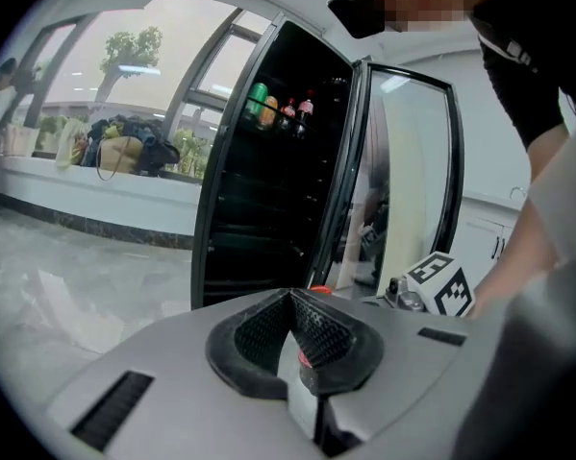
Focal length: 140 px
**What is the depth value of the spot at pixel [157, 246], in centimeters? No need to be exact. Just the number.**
69

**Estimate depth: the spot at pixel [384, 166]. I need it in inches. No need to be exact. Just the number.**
26

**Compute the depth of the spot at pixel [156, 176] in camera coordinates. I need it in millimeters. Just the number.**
771

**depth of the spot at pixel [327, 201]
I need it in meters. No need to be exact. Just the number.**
0.47

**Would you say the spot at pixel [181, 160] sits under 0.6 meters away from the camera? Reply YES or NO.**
NO.

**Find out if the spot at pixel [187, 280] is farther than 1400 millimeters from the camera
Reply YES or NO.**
NO.

